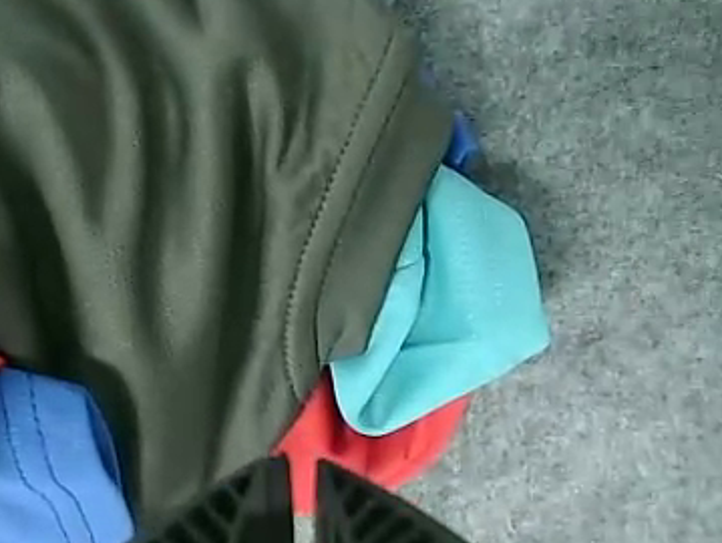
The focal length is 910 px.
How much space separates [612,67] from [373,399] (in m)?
0.11

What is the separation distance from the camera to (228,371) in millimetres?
214

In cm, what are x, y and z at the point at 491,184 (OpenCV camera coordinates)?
(3.6, -2.4, 25.1)

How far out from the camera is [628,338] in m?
0.25

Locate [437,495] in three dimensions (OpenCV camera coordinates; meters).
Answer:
(0.022, 0.065, 0.259)

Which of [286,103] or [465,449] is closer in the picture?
[286,103]

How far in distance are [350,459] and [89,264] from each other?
91 mm

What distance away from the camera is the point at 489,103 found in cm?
25.0

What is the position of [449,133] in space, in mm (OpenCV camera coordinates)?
(21, -33, 218)

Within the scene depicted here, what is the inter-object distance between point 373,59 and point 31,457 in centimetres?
11.2

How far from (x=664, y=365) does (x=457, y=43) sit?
10.4cm

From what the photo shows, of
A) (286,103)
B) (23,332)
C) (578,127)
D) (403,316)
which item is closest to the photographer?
(23,332)

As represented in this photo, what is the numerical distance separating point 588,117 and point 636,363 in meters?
0.07

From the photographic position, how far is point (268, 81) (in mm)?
196

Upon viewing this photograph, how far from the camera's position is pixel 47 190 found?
177 millimetres

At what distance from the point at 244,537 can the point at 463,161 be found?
143 mm

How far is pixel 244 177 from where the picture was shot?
19.9 centimetres

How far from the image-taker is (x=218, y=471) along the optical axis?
0.752 feet

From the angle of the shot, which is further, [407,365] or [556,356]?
[556,356]

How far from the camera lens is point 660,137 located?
0.806 feet

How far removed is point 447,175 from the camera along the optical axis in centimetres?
23.0

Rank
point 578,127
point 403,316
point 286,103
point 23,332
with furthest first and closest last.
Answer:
1. point 578,127
2. point 403,316
3. point 286,103
4. point 23,332

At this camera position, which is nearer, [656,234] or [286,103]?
[286,103]
